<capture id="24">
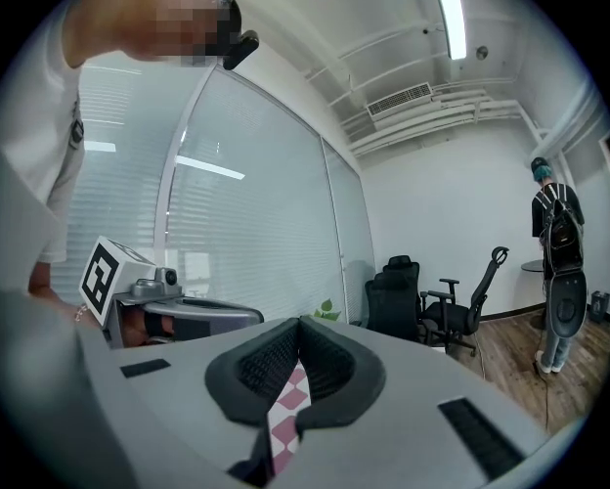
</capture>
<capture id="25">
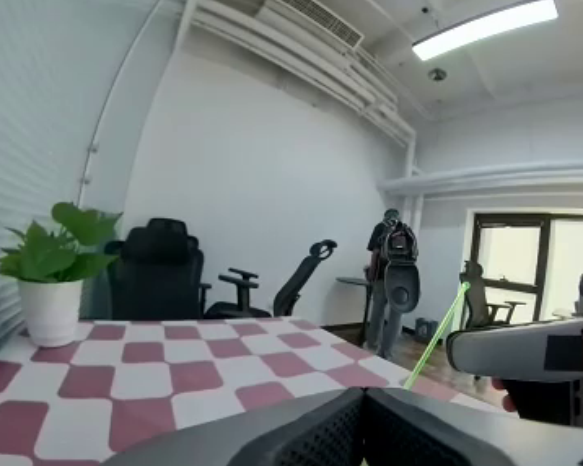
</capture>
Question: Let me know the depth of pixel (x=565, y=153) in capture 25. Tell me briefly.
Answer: The estimated depth of pixel (x=565, y=153) in capture 25 from the camera is 57.6 inches.

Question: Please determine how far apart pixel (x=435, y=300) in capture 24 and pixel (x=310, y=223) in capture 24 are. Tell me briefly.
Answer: Straight-line distance, pixel (x=435, y=300) in capture 24 to pixel (x=310, y=223) in capture 24: 83.3 inches.

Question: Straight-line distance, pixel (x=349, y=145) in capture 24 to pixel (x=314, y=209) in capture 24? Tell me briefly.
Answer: The 3D distance between pixel (x=349, y=145) in capture 24 and pixel (x=314, y=209) in capture 24 comes to 64.7 inches.

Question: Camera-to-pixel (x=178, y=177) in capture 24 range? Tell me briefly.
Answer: The range from the camera to pixel (x=178, y=177) in capture 24 is 14.8 inches.

